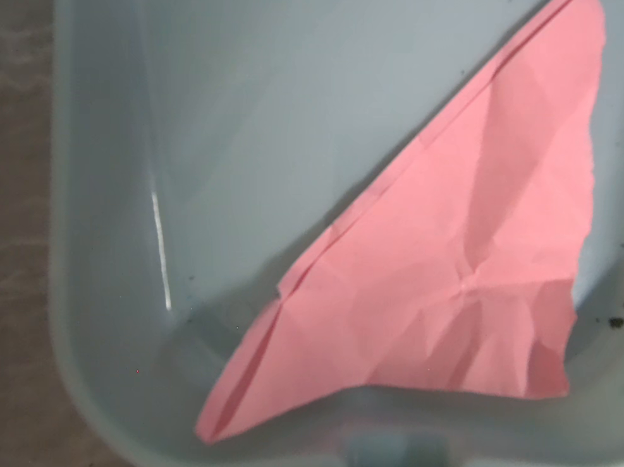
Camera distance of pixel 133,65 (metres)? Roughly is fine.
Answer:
around 0.10 metres
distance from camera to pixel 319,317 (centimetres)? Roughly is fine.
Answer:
around 10 centimetres
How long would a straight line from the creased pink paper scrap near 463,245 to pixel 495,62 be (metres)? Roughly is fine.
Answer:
around 0.04 metres
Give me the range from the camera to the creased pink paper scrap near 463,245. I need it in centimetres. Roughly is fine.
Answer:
around 9 centimetres
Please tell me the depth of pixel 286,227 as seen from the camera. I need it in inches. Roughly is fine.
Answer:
around 4 inches
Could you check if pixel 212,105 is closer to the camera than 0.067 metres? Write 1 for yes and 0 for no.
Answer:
0
